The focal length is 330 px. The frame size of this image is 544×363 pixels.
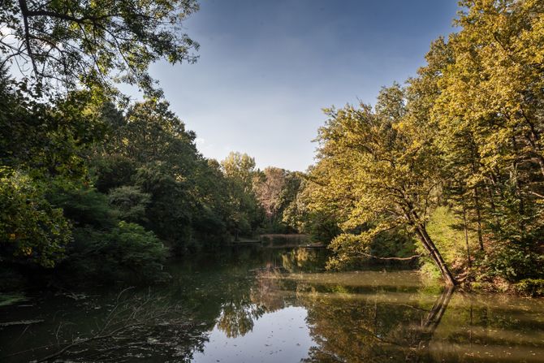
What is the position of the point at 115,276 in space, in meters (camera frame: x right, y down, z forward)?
(-7.46, 4.53, 15.71)

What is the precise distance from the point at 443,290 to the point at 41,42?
1651cm

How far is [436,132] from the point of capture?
14492 millimetres

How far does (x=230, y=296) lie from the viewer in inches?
555

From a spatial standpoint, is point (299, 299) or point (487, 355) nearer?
point (487, 355)

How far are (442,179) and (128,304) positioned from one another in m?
13.3

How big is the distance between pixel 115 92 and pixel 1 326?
725 cm

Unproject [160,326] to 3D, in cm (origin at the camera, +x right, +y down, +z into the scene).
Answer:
(-321, 416, 948)

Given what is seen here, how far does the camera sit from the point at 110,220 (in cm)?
1667

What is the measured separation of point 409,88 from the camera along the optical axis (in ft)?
75.6

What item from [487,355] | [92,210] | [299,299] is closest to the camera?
[487,355]

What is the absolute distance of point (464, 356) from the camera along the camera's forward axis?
23.5ft

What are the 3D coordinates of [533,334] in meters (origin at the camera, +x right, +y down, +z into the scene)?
(6.62, 3.88, 8.33)

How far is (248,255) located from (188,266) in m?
9.85

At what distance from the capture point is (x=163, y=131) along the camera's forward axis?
3394cm

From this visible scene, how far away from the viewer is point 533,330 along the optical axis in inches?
342

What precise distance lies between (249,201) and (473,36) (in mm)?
49942

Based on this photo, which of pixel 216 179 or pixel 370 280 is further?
pixel 216 179

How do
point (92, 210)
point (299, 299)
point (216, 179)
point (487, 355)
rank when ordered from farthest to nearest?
1. point (216, 179)
2. point (92, 210)
3. point (299, 299)
4. point (487, 355)

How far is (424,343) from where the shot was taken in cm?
815

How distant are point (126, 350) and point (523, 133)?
13.9m

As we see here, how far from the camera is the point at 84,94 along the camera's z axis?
5.59 meters

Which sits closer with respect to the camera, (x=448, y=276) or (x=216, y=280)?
(x=448, y=276)
